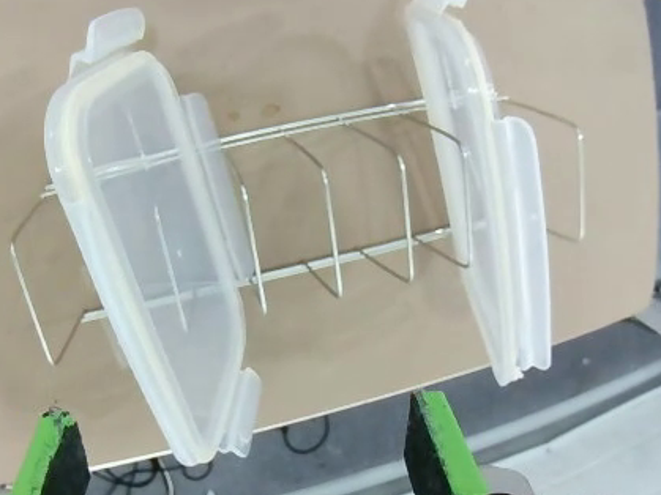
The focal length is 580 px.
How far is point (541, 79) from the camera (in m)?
0.351
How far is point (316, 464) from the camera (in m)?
1.569
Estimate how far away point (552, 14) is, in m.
0.335
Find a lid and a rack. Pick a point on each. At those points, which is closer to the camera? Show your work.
Lid: pixel (138, 169), depth ≈ 24.6 cm
Rack: pixel (347, 122), depth ≈ 34.2 cm
Compare the depths: 24.6 < 34.2
Answer: lid
